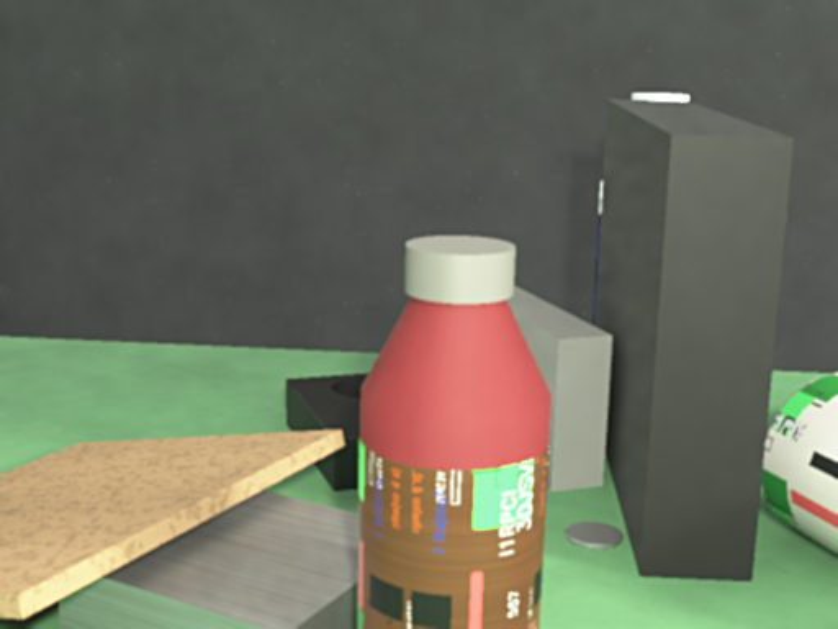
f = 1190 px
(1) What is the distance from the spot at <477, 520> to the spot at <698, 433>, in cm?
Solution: 13.6
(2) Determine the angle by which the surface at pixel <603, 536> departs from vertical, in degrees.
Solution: 89
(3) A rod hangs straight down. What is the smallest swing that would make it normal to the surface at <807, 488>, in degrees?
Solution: 88
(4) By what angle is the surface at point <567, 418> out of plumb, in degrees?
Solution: 0
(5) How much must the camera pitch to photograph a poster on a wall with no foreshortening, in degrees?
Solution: 13
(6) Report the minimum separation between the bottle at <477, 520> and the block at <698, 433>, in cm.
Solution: 8.2
